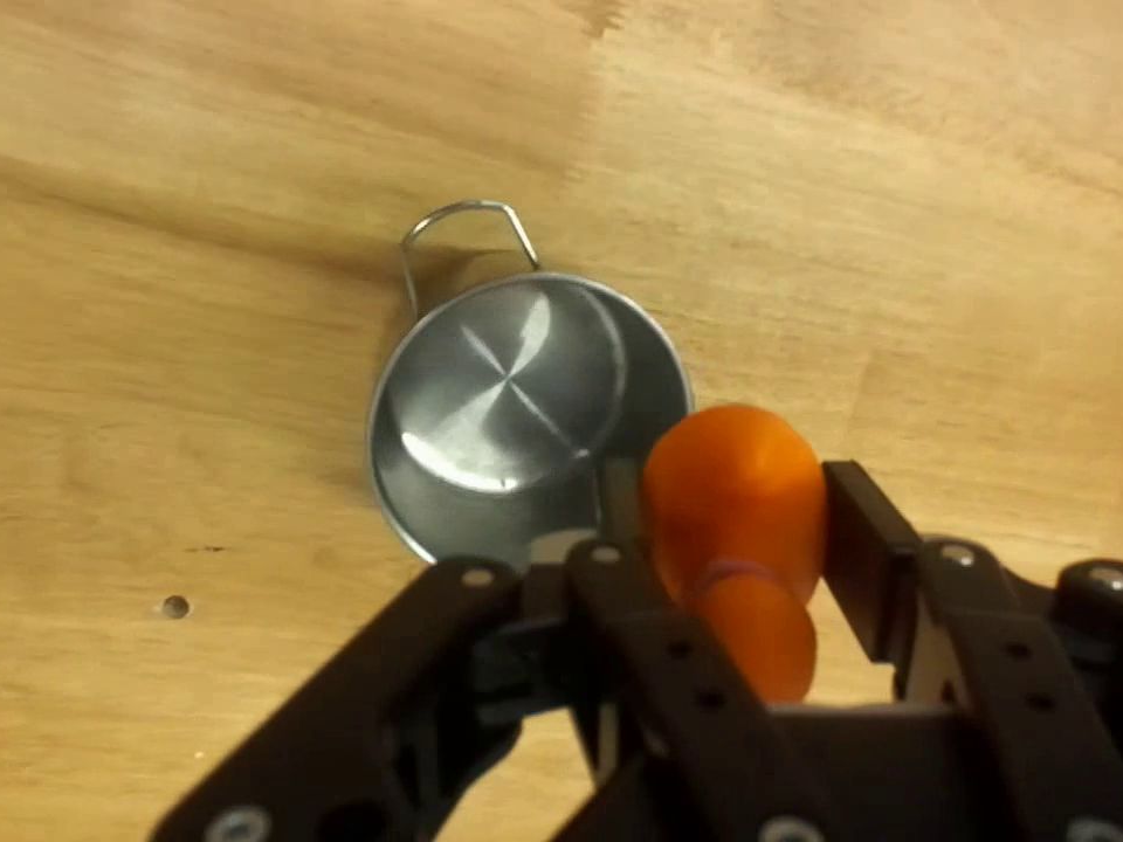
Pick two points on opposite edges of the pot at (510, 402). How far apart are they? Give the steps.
Actual size ~ 9.9 cm
Opposite edges: (393, 526), (584, 277)
Size in the image = sqrt((584 - 393)**2 + (526 - 277)**2) = 314 px
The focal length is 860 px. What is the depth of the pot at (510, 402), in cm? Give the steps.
Depth = focal length * actual size / size in the image = 860 * 9.9 / 314 = 27.1 cm
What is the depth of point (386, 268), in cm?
28.1
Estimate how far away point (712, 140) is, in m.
0.289
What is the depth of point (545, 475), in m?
0.300
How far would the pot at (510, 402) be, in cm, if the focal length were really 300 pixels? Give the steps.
Depth = focal length * actual size / size in the image = 300 * 9.9 / 314 = 9.5 cm
